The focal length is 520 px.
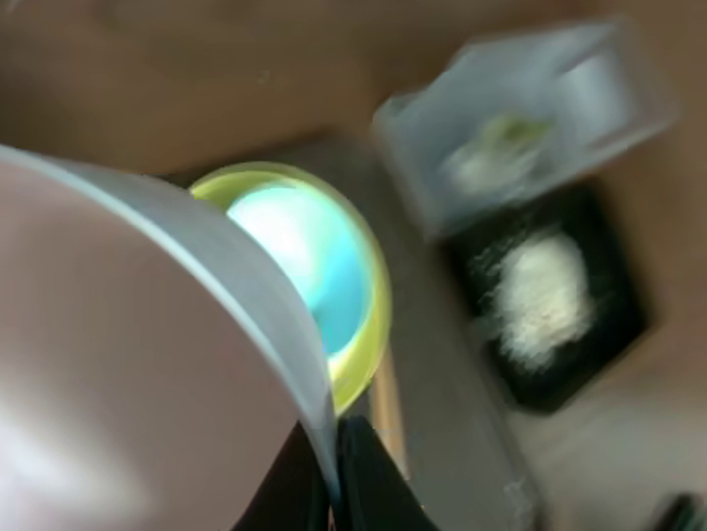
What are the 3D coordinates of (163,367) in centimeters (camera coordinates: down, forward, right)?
(2.4, 12.0, -4.5)

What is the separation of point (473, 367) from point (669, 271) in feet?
1.420

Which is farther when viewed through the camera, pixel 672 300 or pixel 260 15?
pixel 672 300

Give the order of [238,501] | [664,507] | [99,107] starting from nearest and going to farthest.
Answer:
1. [238,501]
2. [99,107]
3. [664,507]

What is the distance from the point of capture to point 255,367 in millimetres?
116

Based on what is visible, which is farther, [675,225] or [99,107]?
[675,225]

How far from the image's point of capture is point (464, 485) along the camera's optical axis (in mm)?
443

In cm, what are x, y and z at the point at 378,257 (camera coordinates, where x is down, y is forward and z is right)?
(-0.7, 44.6, 2.0)

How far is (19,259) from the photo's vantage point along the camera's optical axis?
107 mm

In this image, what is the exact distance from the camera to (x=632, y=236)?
0.708 metres

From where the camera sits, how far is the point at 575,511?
1.697ft

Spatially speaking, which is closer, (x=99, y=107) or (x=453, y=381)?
(x=99, y=107)

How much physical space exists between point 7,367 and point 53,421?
1.7 centimetres

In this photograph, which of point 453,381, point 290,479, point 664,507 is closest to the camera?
point 290,479

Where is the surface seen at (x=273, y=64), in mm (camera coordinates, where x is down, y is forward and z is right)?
(-171, 434, -69)

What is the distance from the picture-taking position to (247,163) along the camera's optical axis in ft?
1.293

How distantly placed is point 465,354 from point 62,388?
39.7 cm

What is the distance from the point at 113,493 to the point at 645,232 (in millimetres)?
767

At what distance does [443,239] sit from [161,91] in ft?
0.908

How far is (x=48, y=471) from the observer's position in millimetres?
125

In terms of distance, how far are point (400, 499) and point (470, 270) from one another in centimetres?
45.9

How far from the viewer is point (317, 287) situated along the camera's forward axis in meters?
0.376

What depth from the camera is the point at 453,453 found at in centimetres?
44.4
